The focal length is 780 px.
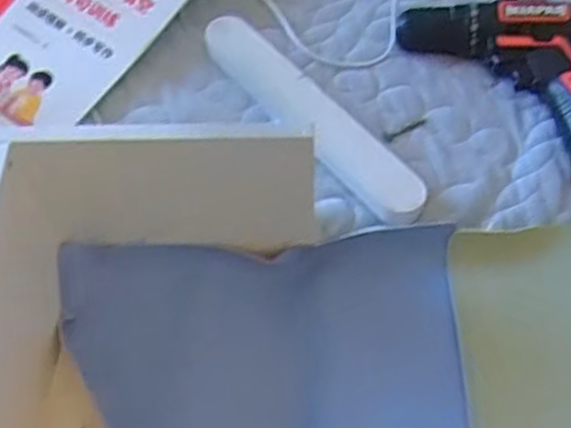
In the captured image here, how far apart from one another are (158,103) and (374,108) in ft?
0.612

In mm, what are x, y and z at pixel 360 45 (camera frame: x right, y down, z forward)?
(67, -152, 705)

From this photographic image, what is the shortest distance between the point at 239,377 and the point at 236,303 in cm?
5.3

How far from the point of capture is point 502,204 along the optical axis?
61.0 cm

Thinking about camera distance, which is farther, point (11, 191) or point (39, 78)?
point (39, 78)

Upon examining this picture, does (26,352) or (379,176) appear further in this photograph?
(379,176)

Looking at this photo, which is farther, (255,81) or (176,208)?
(255,81)

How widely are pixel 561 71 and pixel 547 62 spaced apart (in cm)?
1.3

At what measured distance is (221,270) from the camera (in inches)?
22.48

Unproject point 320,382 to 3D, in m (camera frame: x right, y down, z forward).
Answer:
(0.024, 0.114, 0.528)

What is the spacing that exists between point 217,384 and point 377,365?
11.1 centimetres

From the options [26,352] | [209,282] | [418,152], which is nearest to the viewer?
[26,352]

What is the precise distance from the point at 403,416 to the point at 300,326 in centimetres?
9.4

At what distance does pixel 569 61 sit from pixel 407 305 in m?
0.258

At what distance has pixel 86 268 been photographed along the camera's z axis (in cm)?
56.0

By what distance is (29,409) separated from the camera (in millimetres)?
497

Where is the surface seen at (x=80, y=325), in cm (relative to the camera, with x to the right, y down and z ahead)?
(-14.5, 7.9, 55.1)

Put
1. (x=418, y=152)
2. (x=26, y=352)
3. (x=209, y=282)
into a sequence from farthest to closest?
(x=418, y=152), (x=209, y=282), (x=26, y=352)

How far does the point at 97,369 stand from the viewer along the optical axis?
21.27 inches

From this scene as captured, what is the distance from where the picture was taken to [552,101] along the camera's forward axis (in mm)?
636

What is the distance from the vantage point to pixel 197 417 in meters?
0.532

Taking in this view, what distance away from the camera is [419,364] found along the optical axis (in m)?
0.516

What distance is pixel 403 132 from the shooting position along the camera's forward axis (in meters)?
0.654
